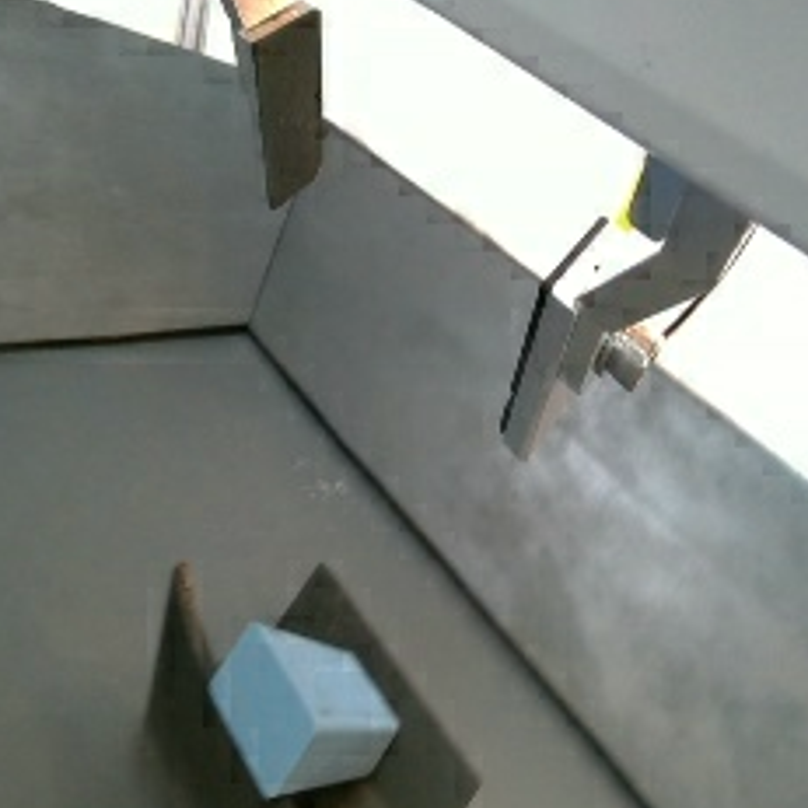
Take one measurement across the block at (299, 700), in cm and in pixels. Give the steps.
Real size ≈ 6.9 cm
Edge pixels: (260, 628), (343, 782)
Size in pixels = √((343 − 260)² + (782 − 628)²) = 175 px
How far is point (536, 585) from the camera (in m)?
0.39
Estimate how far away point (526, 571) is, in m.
0.39
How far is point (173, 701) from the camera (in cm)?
23.7
